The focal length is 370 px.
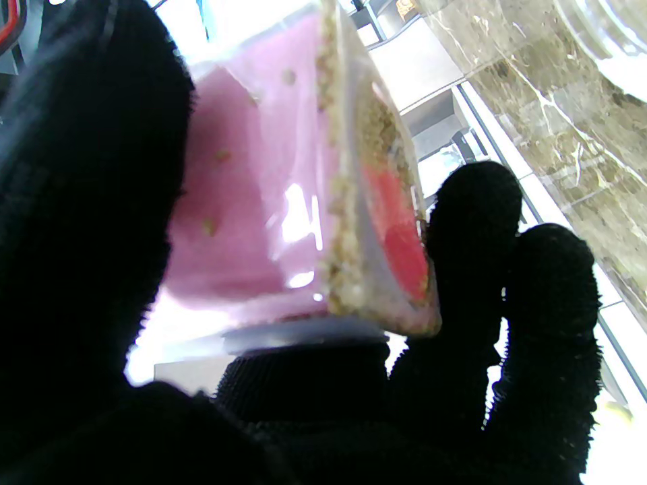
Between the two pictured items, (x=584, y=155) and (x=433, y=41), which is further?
(x=433, y=41)

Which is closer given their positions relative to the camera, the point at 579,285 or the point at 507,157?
the point at 579,285

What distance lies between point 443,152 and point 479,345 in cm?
70.1

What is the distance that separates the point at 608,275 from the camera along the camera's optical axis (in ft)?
1.459

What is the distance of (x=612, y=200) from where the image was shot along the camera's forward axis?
341 millimetres

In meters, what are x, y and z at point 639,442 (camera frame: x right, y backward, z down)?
(0.379, -0.436, 0.241)

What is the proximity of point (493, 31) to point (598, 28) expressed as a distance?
37.3 centimetres

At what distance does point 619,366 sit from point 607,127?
1.139 ft

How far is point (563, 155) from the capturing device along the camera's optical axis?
395mm

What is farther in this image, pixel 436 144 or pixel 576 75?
pixel 436 144

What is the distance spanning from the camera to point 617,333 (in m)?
0.479

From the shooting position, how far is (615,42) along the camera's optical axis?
98mm

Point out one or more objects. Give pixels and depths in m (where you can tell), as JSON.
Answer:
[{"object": "marble table", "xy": [610, 189], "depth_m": 0.334}, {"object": "pink funnel", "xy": [259, 203]}, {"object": "glass container", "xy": [645, 60]}]

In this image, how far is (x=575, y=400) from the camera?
0.304 ft

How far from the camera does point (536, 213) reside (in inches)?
23.60

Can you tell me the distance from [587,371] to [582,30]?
96mm

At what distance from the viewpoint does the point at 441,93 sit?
77.4 centimetres

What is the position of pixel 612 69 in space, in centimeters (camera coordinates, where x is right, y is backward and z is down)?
(7.9, -10.1, -4.7)
